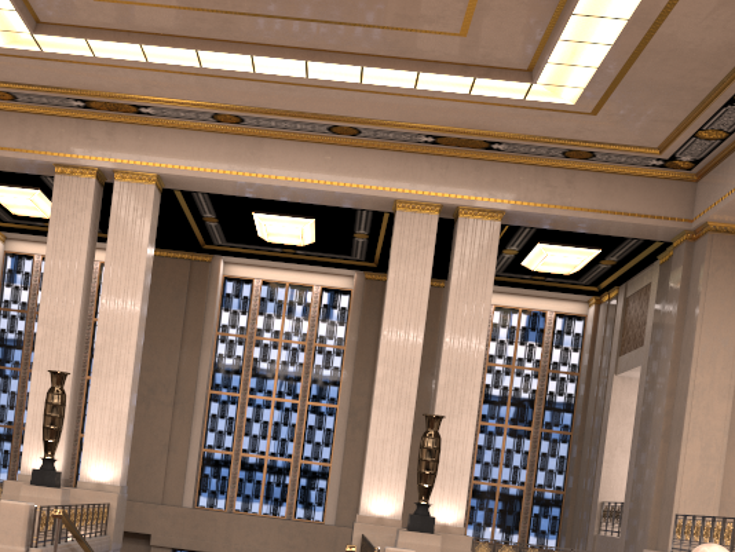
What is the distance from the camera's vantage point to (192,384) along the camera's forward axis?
26927mm

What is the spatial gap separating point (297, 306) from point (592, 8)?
13907 millimetres

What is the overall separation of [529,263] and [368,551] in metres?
9.87

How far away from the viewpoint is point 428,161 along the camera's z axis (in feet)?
68.3

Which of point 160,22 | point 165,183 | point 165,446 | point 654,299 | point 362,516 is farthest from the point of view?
point 165,446

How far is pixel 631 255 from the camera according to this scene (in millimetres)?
23840

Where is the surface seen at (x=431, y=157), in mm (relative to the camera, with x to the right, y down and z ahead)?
(1021, -1884, 20828)

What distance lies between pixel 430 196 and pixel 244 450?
30.2 ft

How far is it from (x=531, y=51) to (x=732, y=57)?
8.13ft

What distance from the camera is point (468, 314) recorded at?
2058cm

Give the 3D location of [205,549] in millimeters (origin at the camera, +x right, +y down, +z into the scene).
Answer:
(-3510, 5928, 25896)

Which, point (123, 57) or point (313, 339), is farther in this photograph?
point (313, 339)

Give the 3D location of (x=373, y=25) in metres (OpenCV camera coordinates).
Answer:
(0.04, -3.16, 16.59)

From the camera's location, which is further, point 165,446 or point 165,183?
point 165,446

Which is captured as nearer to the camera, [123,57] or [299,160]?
[123,57]

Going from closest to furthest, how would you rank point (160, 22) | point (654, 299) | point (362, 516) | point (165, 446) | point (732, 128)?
1. point (160, 22)
2. point (732, 128)
3. point (362, 516)
4. point (654, 299)
5. point (165, 446)

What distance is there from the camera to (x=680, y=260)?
21006 mm

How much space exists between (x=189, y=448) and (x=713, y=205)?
41.1 feet

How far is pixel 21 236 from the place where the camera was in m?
27.5

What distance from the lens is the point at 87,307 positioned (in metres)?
20.9

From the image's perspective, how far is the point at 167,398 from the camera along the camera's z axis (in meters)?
26.8

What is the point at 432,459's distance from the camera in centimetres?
1873

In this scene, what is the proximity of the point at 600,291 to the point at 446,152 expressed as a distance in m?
7.70
